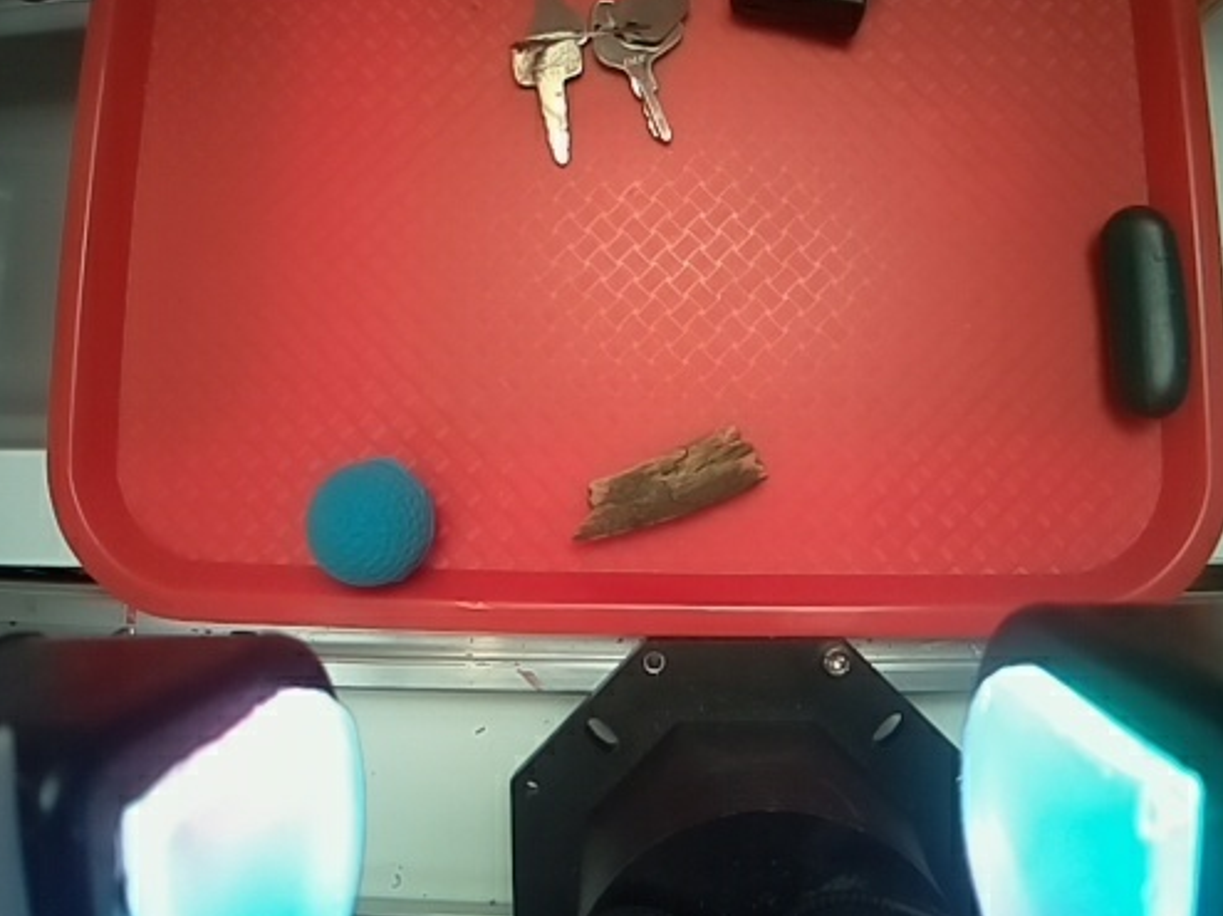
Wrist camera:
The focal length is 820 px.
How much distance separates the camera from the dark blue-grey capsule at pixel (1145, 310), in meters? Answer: 0.285 meters
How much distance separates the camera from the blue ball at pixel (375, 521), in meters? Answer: 0.279 meters
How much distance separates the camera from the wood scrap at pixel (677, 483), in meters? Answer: 0.295 meters
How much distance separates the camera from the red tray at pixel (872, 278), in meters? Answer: 0.309 meters
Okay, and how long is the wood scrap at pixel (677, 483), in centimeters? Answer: 6.7 centimeters
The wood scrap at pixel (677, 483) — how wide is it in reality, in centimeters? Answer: 2.3 centimeters
